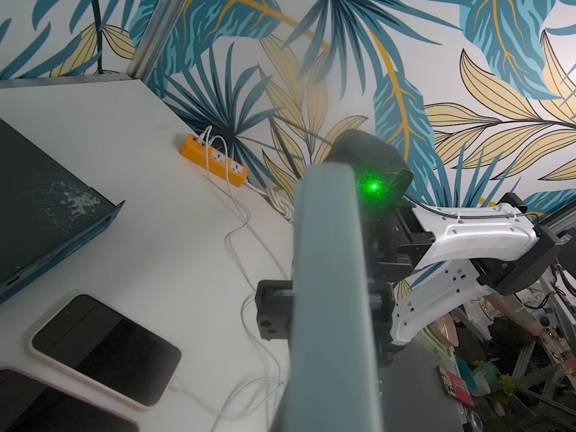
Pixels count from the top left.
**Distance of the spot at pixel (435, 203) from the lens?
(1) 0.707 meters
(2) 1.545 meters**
(1) 0.707 meters

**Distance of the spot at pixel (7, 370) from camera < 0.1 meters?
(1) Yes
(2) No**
(2) No

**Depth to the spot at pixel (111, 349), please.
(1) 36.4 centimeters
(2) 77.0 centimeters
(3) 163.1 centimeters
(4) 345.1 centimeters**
(1) 36.4 centimeters

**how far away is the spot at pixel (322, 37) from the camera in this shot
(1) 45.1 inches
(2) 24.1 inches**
(2) 24.1 inches

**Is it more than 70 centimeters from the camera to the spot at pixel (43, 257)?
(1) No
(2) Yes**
(1) No

